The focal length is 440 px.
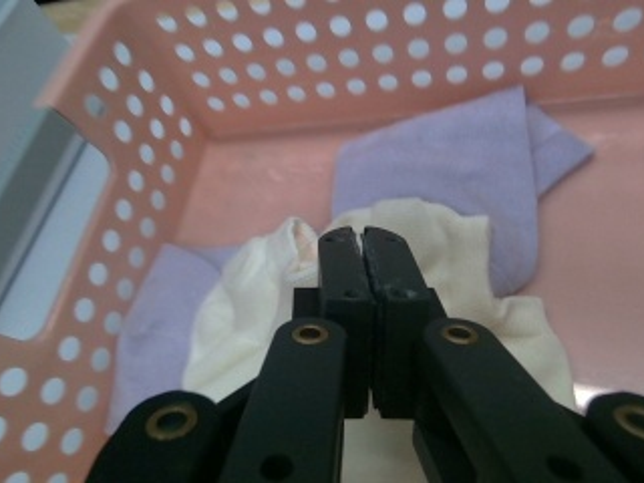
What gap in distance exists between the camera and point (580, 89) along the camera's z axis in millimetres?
184

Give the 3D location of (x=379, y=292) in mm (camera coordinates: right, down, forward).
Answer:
(11, 10, 83)

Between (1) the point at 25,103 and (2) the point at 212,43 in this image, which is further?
(1) the point at 25,103

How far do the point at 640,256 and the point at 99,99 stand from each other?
0.701ft

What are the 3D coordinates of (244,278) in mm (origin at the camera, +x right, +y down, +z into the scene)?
(-30, 14, 168)

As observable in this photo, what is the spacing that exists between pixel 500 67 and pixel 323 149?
86 mm

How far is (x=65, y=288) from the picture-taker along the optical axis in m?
0.161

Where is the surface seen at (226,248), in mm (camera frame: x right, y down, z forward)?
(-44, 3, 200)

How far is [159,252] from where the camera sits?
0.664ft

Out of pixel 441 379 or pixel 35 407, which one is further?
pixel 35 407

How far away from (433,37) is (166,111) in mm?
128

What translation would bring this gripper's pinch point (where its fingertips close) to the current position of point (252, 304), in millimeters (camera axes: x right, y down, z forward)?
(-35, 17, 48)

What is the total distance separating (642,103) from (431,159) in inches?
3.60

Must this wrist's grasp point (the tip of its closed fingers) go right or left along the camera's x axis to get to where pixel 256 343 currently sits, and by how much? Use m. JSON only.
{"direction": "left", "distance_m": 0.031}

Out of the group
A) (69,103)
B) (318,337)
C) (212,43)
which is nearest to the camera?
(318,337)

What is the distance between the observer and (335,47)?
18.8cm

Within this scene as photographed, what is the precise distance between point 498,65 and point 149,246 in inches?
6.70

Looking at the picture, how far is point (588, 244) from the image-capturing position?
6.24 inches

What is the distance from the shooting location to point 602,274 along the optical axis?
152mm

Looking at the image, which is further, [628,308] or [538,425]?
[628,308]

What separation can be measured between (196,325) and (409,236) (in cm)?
8.8

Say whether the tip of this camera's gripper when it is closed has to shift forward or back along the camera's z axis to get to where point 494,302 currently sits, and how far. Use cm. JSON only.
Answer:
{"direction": "forward", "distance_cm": 2.9}

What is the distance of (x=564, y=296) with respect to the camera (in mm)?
152

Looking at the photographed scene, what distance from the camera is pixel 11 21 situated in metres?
0.228

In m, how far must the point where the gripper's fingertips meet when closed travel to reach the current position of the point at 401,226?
0.051

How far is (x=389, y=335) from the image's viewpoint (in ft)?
0.258

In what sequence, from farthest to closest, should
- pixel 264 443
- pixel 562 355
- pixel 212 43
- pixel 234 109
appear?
pixel 234 109
pixel 212 43
pixel 562 355
pixel 264 443
